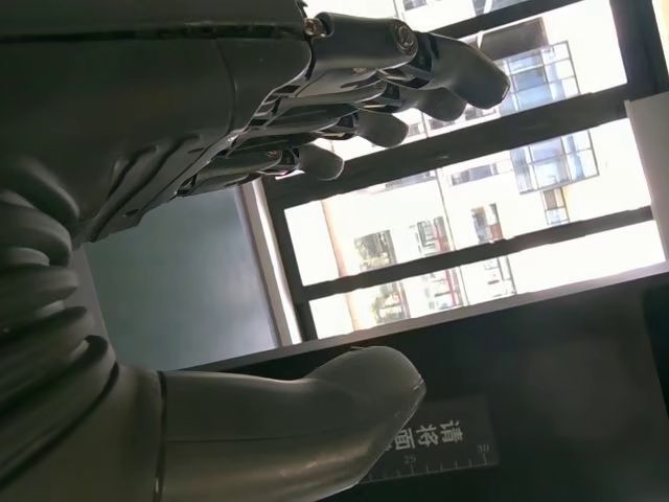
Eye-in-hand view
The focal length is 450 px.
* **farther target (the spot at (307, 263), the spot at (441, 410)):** the spot at (307, 263)
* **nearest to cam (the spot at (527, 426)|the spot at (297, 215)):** the spot at (527, 426)
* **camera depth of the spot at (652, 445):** 24.0 cm
